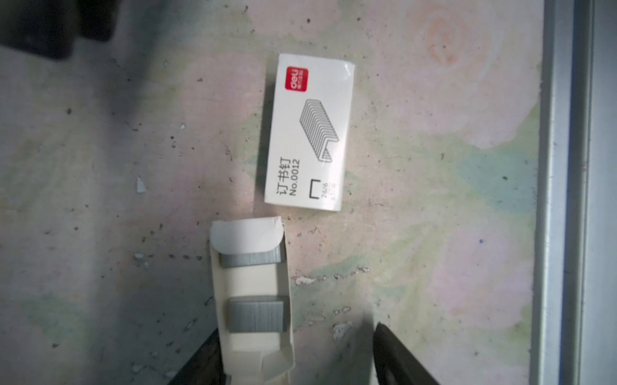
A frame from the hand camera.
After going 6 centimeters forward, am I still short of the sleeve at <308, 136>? No
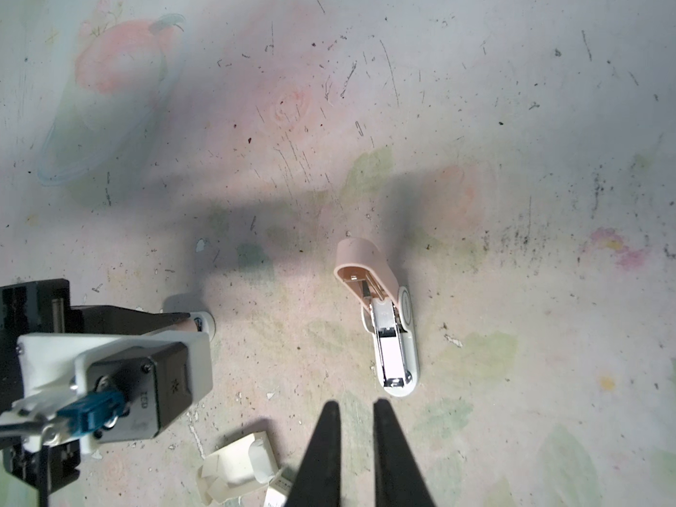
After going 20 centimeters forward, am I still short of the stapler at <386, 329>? No
